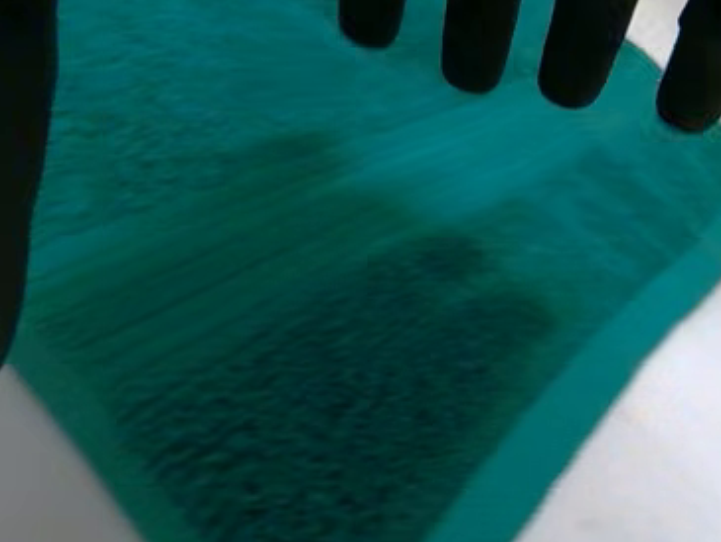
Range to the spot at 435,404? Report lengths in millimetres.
181 mm
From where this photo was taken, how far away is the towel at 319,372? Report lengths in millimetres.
170 mm
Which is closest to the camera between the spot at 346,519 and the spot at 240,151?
The spot at 346,519
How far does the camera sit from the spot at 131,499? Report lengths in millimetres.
131 mm
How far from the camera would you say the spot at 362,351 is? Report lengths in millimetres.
181 mm
